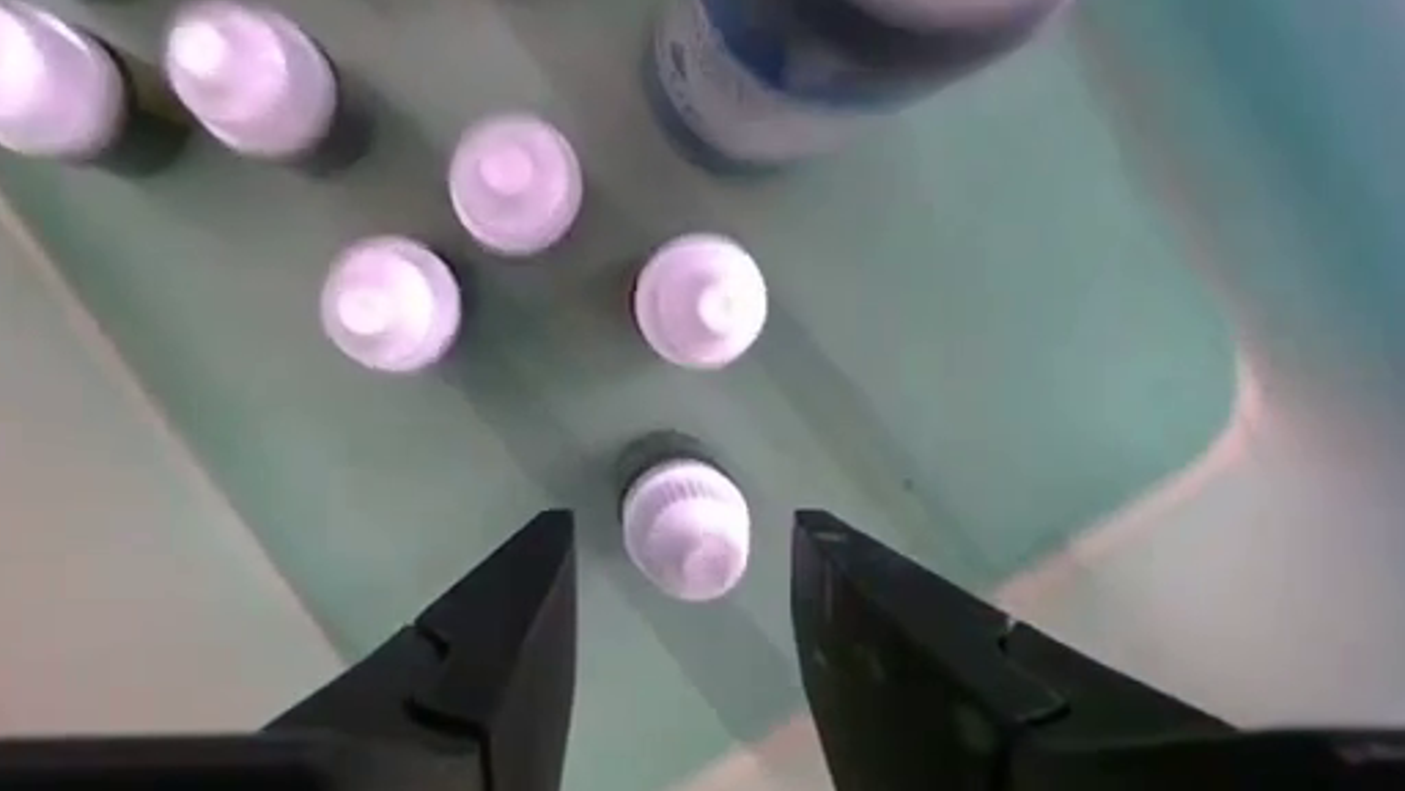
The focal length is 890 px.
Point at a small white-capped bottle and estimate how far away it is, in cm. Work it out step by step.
Pixel: (388, 303)
Opposite edges: (322, 304), (459, 304)
Size in pixels = 459 - 322 = 137 px
Real size: about 1.8 cm
Depth = focal length * real size / size in pixels = 890 * 1.8 / 137 = 11.7 cm
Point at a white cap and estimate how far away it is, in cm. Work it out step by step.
Pixel: (517, 185)
Opposite edges: (515, 116), (515, 254)
Size in pixels = 254 - 116 = 138 px
Real size: about 1.8 cm
Depth = focal length * real size / size in pixels = 890 * 1.8 / 138 = 11.6 cm
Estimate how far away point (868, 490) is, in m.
0.163
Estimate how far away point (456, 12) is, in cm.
15.0
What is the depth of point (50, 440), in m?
0.154
